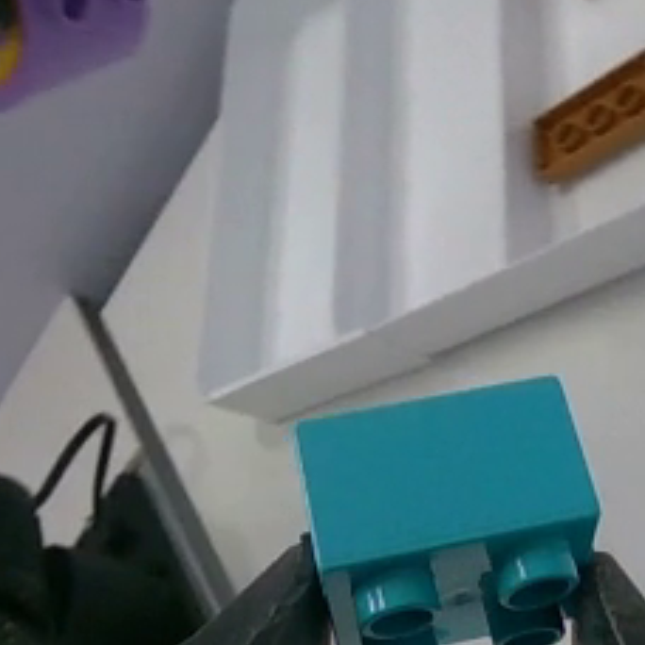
Question: Is the teal lego at (454, 510) narrower than 0.74 inches or not? Return a boolean.
Answer: false

Question: Which way must the teal lego at (454, 510) move to be centred horizontally in the photo, right or left?
Answer: left

